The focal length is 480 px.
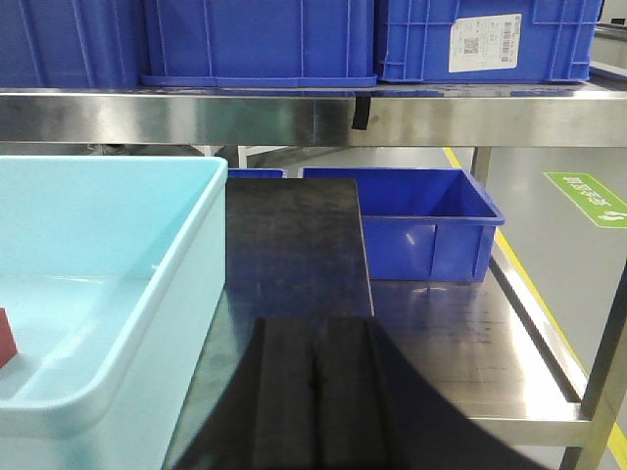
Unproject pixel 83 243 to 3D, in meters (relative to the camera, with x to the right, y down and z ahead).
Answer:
(-0.179, 0.020, 0.382)

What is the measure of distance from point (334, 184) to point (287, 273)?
21.0 centimetres

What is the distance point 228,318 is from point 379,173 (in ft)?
3.618

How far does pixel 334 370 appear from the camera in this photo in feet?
0.304

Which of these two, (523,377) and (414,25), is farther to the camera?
(523,377)

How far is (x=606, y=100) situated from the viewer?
54.3cm

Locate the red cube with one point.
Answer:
[7, 336]

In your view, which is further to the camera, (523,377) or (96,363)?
(523,377)

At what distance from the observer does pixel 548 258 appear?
83.48 inches

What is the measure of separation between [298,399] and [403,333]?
986 millimetres

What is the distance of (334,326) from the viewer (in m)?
0.107

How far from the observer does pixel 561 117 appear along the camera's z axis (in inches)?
21.83

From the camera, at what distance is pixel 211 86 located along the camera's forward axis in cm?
73.0

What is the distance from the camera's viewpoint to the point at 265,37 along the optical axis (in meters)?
0.705

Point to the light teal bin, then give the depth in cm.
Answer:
(108, 294), 37.6 cm

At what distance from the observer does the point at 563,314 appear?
1771mm

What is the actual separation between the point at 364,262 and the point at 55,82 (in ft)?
1.574

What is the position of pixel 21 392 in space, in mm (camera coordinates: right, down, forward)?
(-173, 104, 289)
